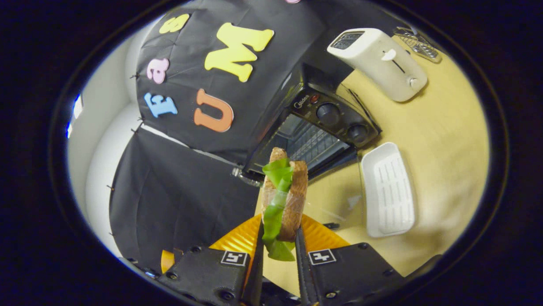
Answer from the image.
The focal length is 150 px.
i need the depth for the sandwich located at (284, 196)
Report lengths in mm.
approximately 96mm
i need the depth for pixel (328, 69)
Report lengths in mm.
approximately 467mm
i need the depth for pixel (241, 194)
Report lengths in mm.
approximately 1179mm
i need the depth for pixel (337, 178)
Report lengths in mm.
approximately 308mm
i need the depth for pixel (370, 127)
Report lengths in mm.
approximately 201mm
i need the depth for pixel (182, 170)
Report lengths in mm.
approximately 1042mm
